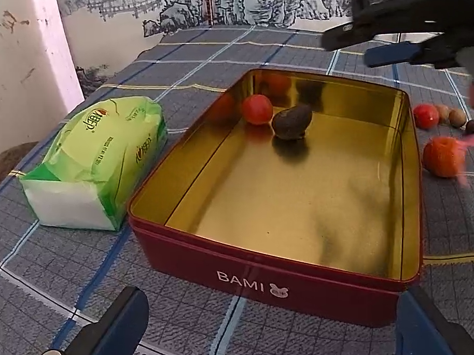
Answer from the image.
the dark fruit at (291,123) span across ... 4 centimeters
3D dist the dark fruit at (291,123) to the round red tomato at (256,109) ... 4 centimeters
the round red tomato at (256,109) camera range ... 32 centimeters
